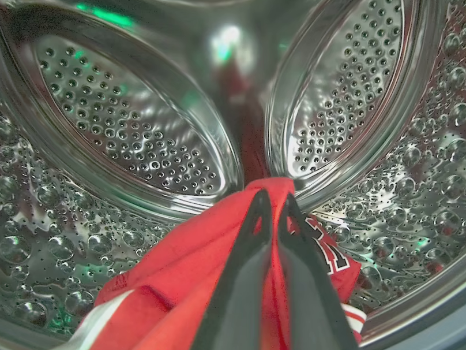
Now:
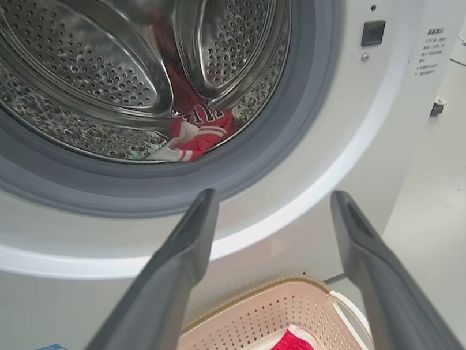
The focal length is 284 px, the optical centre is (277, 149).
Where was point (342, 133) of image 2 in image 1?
out of view
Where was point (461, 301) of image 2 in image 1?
out of view
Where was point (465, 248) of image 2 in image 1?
out of view
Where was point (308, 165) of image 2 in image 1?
out of view
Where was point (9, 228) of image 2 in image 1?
out of view
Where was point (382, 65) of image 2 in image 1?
out of view
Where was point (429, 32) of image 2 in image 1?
out of view
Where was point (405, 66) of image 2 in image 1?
out of view
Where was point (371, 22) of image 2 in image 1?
out of view
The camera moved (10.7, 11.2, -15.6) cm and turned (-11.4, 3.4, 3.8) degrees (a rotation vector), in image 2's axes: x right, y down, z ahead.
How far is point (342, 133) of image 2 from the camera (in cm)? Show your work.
In image 1: out of view, so can't triangulate
Depth ≈ 31.4 cm
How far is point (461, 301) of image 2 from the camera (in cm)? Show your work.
In image 1: out of view, so can't triangulate
Depth ≈ 50.6 cm
